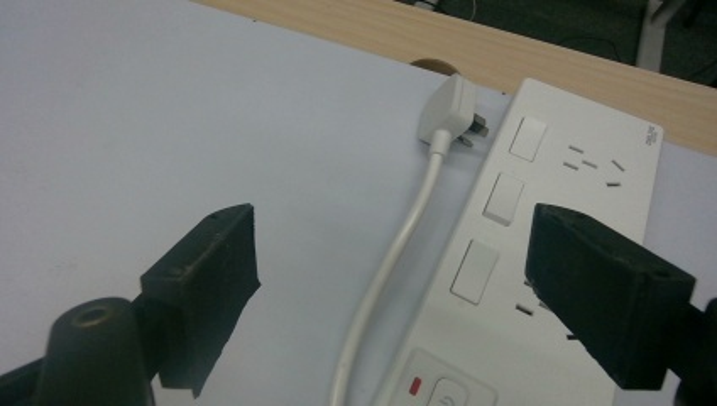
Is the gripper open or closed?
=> It is open.
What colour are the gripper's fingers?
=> The gripper's fingers are a dark, nearly black colour.
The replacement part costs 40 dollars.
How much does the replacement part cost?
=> 40 dollars
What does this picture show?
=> A dark gripper is held over a pale tabletop where a white power strip lies beside a cable and plug.
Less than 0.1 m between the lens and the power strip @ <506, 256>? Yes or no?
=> No
